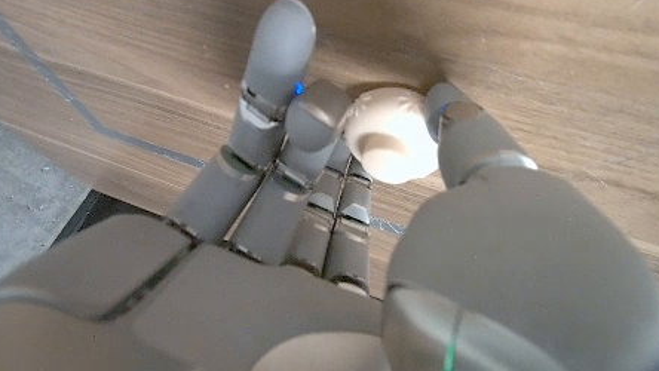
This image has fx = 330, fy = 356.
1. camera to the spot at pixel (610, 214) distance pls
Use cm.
13.5 centimetres
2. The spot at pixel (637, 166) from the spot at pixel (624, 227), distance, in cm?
3.8 centimetres
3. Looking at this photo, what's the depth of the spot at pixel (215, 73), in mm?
146 millimetres
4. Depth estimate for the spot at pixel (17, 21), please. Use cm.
16.5 centimetres
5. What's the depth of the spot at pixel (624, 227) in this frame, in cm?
13.9 centimetres
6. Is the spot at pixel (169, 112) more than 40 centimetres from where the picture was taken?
No
